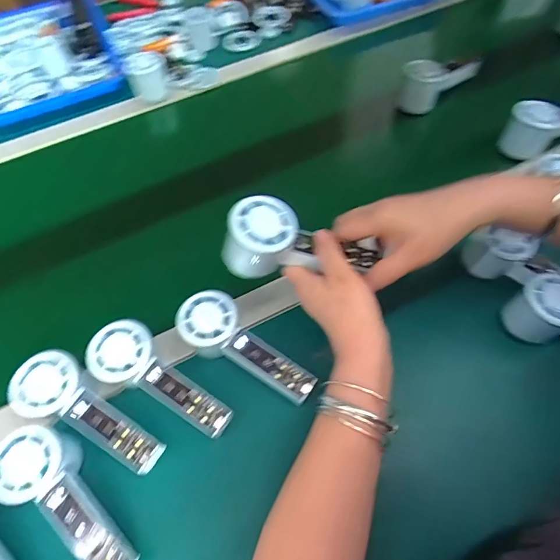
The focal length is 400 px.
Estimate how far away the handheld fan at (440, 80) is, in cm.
65.7
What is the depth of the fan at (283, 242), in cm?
38.6
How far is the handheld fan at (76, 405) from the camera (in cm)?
38.8
